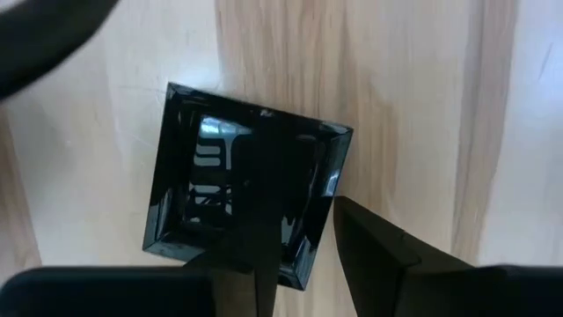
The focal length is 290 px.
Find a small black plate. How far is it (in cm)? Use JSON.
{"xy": [247, 153], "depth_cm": 10.4}
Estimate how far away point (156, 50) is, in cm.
9.9
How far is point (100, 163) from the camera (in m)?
0.11
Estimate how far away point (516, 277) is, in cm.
3.5
